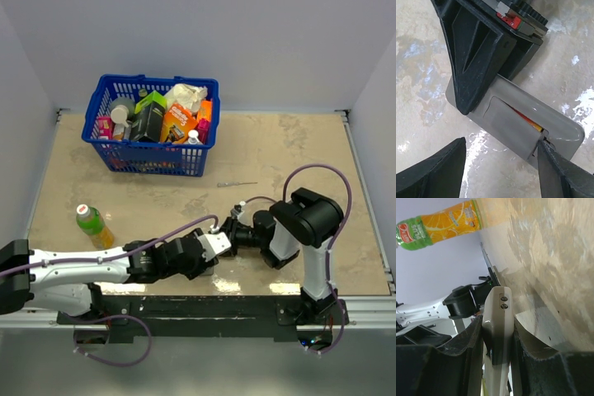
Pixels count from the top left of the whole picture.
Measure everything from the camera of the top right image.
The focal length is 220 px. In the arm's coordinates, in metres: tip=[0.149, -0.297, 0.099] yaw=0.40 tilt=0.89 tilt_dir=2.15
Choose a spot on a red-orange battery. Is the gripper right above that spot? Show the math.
Red-orange battery: pixel (526, 119)
Where the gripper would land: (510, 140)
Error right in the image ~ 0.014 m
Error up in the image ~ 0.018 m
Image right, in the arm's axes = (cos(yaw), sin(yaw)) = (cos(0.40), sin(0.40)) = (0.921, 0.389)
Image up, in the arm's axes = (-sin(yaw), cos(yaw)) = (-0.389, 0.921)
Move = error right * image right + error up * image up = 0.014 * (0.921, 0.389) + 0.018 * (-0.389, 0.921) = (0.006, 0.022) m
New position = tip + move = (0.149, -0.297) + (0.006, 0.022) = (0.155, -0.275) m
Distance to move = sqrt(0.006**2 + 0.022**2) = 0.023 m
Lined up (within 0.02 m)? 0.023 >= 0.02, so no
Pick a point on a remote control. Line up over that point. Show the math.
Remote control: pixel (554, 125)
Where the gripper would land: (510, 140)
Error right in the image ~ 0.035 m
Error up in the image ~ 0.013 m
Image right, in the arm's axes = (cos(yaw), sin(yaw)) = (cos(0.40), sin(0.40)) = (0.921, 0.389)
Image up, in the arm's axes = (-sin(yaw), cos(yaw)) = (-0.389, 0.921)
Move = error right * image right + error up * image up = 0.035 * (0.921, 0.389) + 0.013 * (-0.389, 0.921) = (0.027, 0.026) m
New position = tip + move = (0.149, -0.297) + (0.027, 0.026) = (0.176, -0.271) m
Distance to move = sqrt(0.027**2 + 0.026**2) = 0.037 m
Lined up before moving (within 0.02 m)? 0.037 >= 0.02, so no
